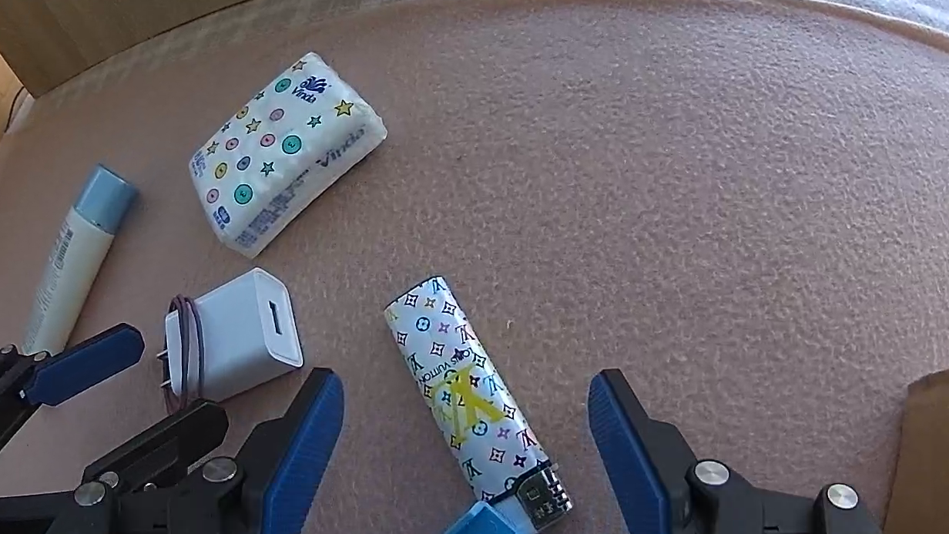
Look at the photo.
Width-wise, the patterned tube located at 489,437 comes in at 2.2 cm.
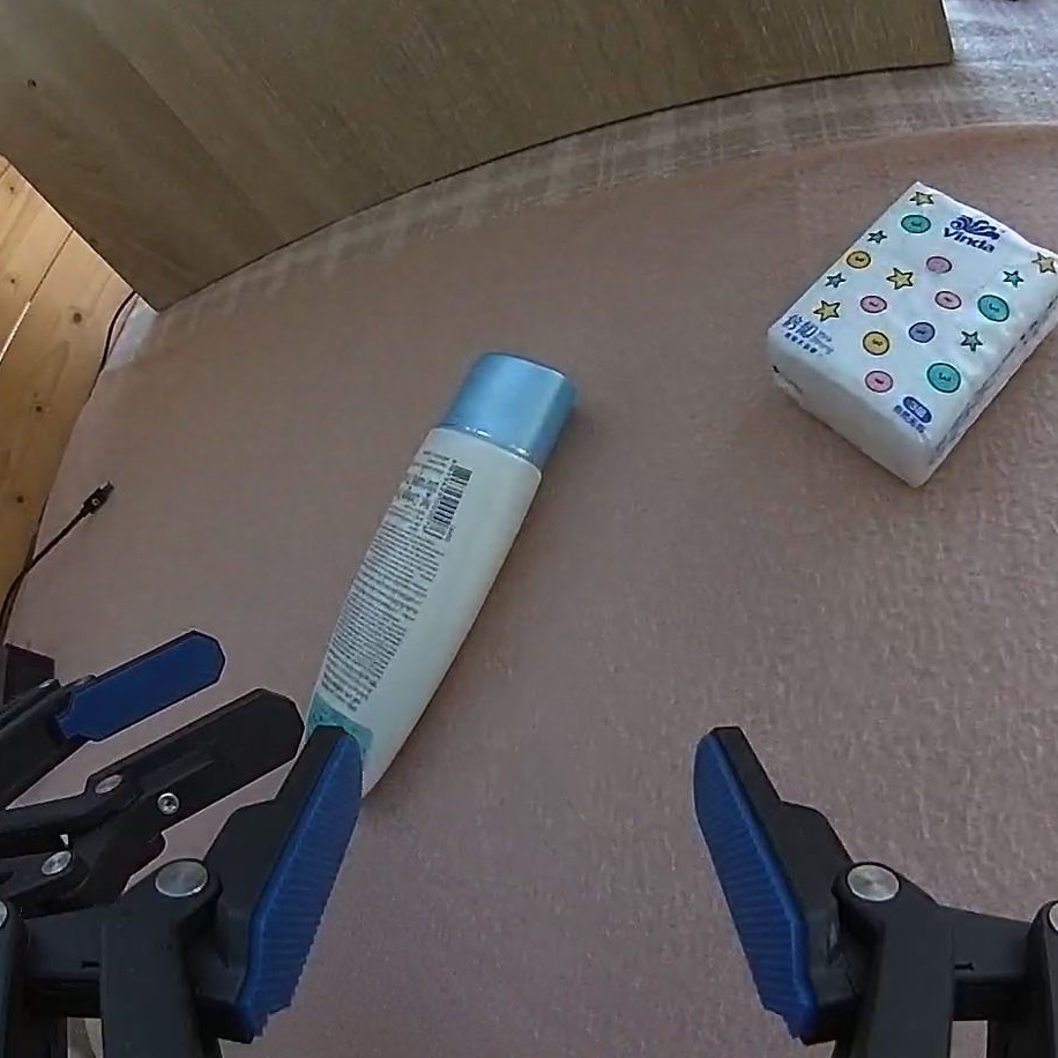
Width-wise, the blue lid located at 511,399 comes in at 3.4 cm.
